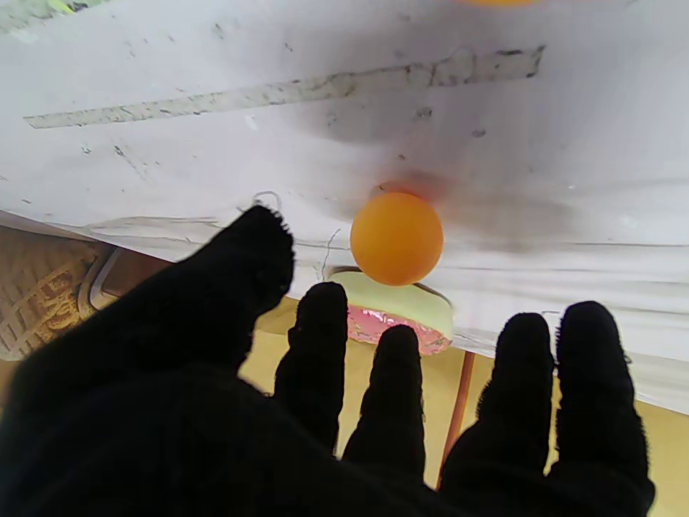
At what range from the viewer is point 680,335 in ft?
0.69

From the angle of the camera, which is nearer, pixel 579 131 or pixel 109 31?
pixel 579 131

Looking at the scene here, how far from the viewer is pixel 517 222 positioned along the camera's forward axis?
0.16 m

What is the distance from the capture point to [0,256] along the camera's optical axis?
0.53 metres

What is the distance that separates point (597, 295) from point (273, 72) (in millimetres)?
188

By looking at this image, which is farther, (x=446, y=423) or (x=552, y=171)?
(x=446, y=423)

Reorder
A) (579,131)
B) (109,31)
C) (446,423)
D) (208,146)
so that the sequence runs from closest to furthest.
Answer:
(579,131)
(109,31)
(208,146)
(446,423)

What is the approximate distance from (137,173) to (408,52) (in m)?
0.19

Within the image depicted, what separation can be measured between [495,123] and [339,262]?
0.16 meters

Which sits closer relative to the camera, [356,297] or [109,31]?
[109,31]

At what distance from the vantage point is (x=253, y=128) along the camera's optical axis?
16.3 centimetres

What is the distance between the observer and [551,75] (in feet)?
0.33

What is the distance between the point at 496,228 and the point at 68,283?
1.756 ft

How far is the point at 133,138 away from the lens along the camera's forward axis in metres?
0.20

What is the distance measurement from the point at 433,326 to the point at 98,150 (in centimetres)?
22.5

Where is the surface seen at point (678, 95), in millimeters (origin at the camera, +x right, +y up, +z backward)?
(85, 41, -94)

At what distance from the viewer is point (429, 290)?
26.4 cm

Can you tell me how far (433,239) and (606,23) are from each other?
3.52 inches

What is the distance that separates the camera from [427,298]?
0.26 m

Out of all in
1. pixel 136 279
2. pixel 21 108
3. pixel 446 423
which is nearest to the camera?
pixel 21 108

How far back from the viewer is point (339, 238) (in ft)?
0.77

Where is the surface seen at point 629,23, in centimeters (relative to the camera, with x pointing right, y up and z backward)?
(6.4, 5.3, -8.4)

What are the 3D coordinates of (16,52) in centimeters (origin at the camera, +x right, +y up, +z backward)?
(-13.5, 8.5, -16.6)
